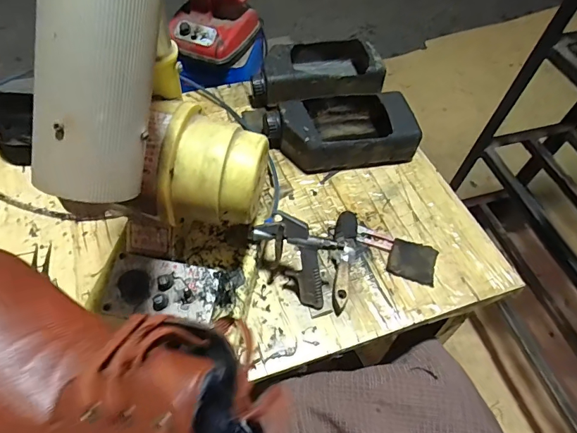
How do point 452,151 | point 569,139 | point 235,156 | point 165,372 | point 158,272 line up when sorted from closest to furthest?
1. point 165,372
2. point 235,156
3. point 158,272
4. point 569,139
5. point 452,151

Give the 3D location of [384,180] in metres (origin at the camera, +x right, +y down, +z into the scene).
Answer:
(0.148, -0.055, 0.644)

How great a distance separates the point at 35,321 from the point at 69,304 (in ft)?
0.094

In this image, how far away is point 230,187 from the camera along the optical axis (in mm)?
375

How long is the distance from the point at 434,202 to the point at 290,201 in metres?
0.213

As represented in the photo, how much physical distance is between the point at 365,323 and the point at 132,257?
282 millimetres

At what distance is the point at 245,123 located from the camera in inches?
26.40

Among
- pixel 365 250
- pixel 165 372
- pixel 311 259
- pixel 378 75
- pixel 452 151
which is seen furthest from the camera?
pixel 452 151

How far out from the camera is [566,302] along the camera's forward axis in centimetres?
113.4

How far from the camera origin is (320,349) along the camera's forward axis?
47.7 centimetres

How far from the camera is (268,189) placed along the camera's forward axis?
0.539m

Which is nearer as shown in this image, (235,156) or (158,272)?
(235,156)

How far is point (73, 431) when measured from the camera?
21.9 centimetres

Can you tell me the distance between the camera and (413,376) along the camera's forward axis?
0.472m

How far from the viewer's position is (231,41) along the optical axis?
988 millimetres

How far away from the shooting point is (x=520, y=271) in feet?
3.308

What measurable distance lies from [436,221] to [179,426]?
48.5 cm

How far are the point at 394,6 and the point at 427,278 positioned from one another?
1.588m

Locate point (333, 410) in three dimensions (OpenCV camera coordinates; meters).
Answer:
(0.048, 0.207, 0.443)

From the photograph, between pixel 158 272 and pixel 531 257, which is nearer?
pixel 158 272

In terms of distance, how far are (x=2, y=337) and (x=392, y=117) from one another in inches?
21.85

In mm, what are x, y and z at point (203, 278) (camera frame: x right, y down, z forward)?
(-90, 66, 435)

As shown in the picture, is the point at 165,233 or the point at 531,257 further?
the point at 531,257
